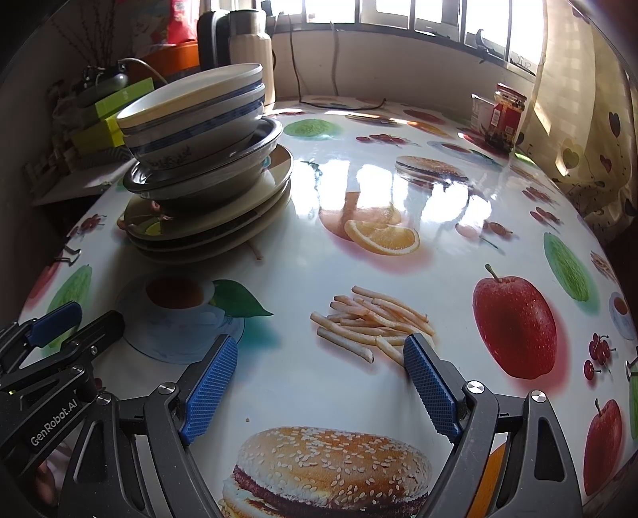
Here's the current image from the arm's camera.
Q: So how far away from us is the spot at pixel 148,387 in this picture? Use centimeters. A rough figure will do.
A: 10 cm.
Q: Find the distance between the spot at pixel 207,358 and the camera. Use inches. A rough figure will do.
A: 4 in.
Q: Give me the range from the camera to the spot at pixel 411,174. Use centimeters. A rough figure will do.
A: 23 cm.
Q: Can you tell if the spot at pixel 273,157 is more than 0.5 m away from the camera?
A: Nope.
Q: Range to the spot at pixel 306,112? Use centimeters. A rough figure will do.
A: 39 cm.
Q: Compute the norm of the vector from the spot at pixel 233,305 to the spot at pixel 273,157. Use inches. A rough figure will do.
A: 5 in.
